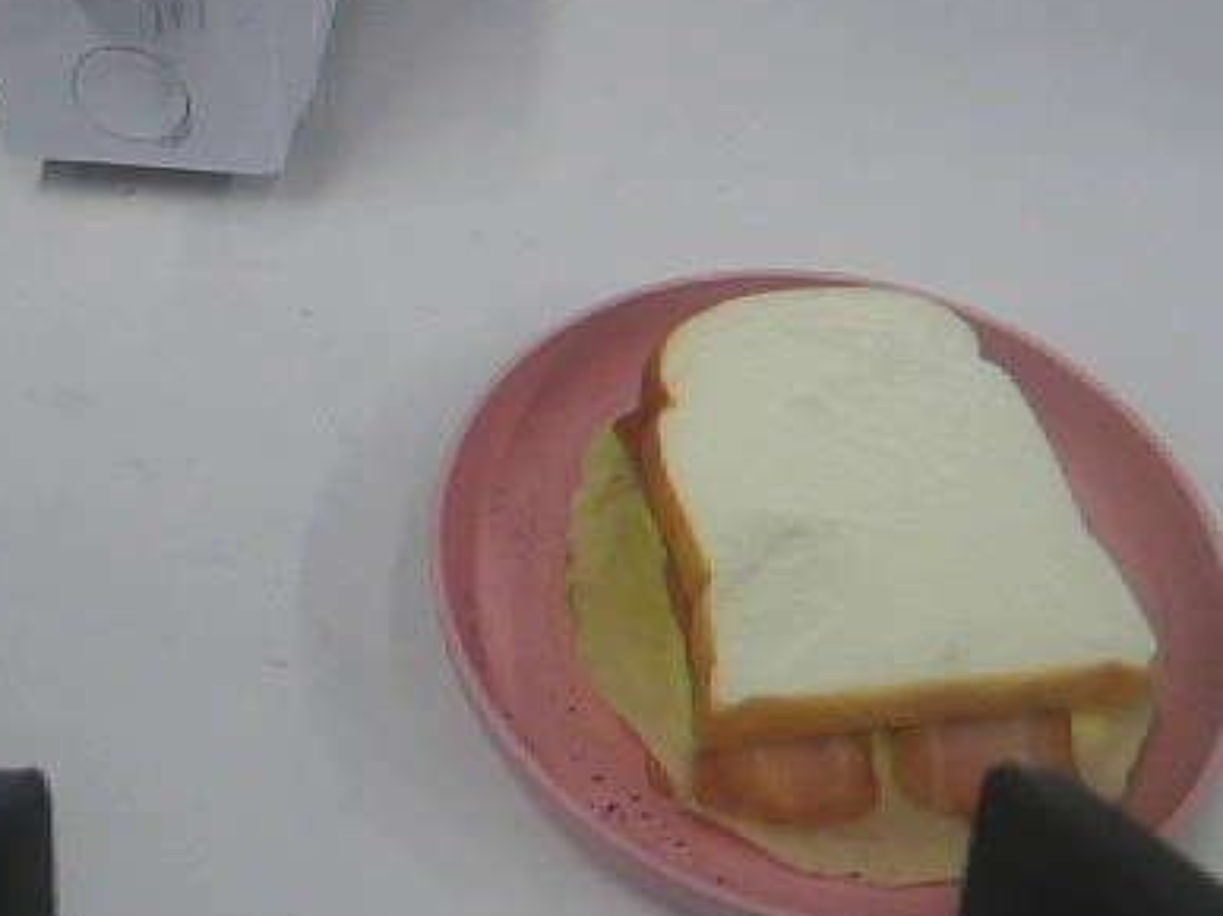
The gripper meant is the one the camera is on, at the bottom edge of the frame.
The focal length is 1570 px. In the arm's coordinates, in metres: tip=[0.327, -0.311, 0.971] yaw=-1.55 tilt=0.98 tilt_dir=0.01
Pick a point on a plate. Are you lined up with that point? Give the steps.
Plate: pixel (510, 604)
Where the gripper would land, going straight down: below the picture
Error right in the picture ≈ 0.012 m
Error up in the picture ≈ 0.172 m
Picture right, in the arm's axes = (cos(yaw), sin(yaw)) = (cos(-1.55), sin(-1.55)) = (0.021, -1.000)
Picture up, in the arm's axes = (-sin(yaw), cos(yaw)) = (1.000, 0.021)
Move = error right × picture right + error up × picture up = 0.012 × (0.021, -1.000) + 0.172 × (1.000, 0.021) = (0.172, -0.008) m
Target = tip + move = (0.327, -0.311) + (0.172, -0.008) = (0.499, -0.319) m
Length of the move = √(0.172² + (-0.008)²) = 0.172 m
Lined up (within 0.02 m)? 0.172 ≥ 0.02, so no
